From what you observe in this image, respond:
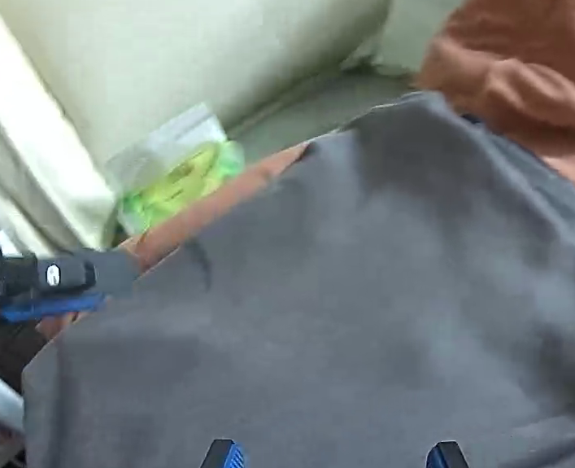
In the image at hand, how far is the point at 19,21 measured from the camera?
564 mm

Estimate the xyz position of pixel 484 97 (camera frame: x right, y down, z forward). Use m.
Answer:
(0.162, -0.121, 0.401)

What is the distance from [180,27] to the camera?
0.648 metres

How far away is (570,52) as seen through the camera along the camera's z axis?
1.259 ft

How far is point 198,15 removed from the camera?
0.652m

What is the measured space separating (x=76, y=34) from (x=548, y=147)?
22.39 inches

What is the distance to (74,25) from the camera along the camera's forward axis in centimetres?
59.4

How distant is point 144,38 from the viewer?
63.5 centimetres

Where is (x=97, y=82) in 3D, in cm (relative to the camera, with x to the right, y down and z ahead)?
(-25.3, -20.8, 62.9)

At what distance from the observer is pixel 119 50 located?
627 mm

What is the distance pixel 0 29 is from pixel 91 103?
6.79 inches

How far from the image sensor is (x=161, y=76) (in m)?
0.662

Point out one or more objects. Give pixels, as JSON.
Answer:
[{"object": "grey garment", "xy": [380, 308]}]
